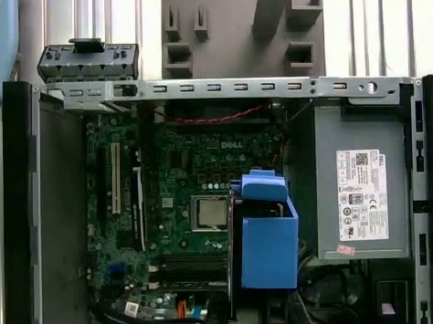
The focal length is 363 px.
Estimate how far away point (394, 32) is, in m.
0.476
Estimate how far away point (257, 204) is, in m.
0.136
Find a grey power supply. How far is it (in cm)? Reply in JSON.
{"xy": [361, 182], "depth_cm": 31.0}
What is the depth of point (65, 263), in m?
0.388
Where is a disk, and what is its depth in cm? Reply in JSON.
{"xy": [268, 242], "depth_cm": 12.8}
